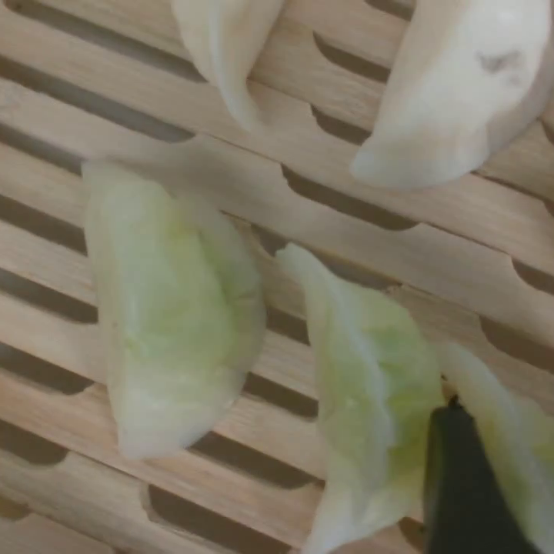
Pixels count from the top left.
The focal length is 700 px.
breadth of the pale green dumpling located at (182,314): 3.1 cm
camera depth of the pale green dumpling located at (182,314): 12.0 cm
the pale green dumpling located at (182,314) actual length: 4.8 cm
